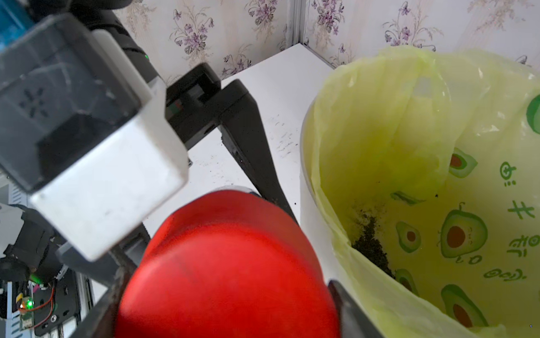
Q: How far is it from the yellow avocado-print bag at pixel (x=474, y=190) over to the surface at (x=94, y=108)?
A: Straight line: 42.9 centimeters.
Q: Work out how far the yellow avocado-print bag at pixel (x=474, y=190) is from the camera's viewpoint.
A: Estimated at 38.1 centimeters.
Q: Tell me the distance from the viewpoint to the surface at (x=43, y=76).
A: Close to 5.0 centimeters.
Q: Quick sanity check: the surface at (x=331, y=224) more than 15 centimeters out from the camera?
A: Yes
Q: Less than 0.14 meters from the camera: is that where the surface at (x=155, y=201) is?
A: Yes
